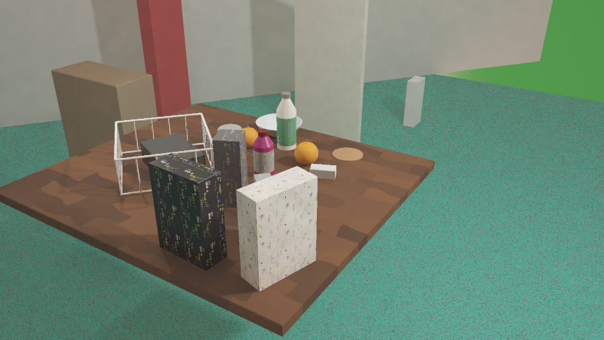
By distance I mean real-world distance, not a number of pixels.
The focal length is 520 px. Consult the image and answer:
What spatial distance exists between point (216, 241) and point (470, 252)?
1995mm

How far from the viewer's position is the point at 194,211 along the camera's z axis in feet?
3.59

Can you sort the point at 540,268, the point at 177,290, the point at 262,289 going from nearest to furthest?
the point at 262,289 → the point at 177,290 → the point at 540,268

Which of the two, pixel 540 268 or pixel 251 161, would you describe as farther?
pixel 540 268

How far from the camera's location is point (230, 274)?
114.1cm

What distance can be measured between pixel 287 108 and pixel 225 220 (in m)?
0.48

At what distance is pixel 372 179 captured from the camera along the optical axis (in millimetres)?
1535

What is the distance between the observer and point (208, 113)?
2.01 metres

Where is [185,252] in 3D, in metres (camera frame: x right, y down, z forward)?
(-0.262, 0.185, 1.174)

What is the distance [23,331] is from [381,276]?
165.2 cm

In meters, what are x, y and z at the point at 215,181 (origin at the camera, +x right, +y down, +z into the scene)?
(-0.181, 0.025, 1.093)

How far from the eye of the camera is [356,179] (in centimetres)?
153.8

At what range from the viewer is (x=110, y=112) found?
7.699 feet

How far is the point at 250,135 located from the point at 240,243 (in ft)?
2.16

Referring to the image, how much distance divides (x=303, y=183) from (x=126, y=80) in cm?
154.3

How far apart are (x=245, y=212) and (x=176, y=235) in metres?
0.22

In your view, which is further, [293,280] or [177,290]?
[177,290]

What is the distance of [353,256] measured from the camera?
1.24m

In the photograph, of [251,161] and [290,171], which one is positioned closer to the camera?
[290,171]

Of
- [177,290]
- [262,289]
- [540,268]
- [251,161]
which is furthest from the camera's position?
[540,268]

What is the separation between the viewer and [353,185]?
1505mm

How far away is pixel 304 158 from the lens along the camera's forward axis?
158.3cm

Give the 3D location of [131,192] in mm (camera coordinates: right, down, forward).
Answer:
(-469, 62, 1445)
